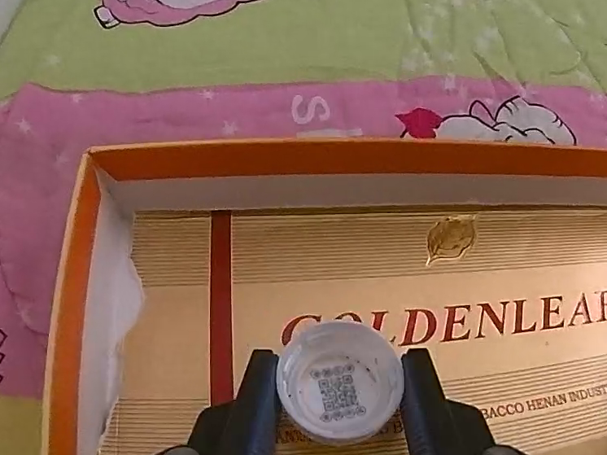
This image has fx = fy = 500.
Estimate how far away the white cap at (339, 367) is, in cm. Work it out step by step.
Physical size ≈ 3.1 cm
Endpoints: (339, 320), (339, 444)
Size in pixels = 444 − 320 = 124 px
Distance from the camera = focal length × physical size / size in pixels = 500 × 3.1 / 124 = 12.5 cm
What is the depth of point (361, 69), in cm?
20.7
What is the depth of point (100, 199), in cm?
13.2
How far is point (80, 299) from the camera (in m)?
0.115
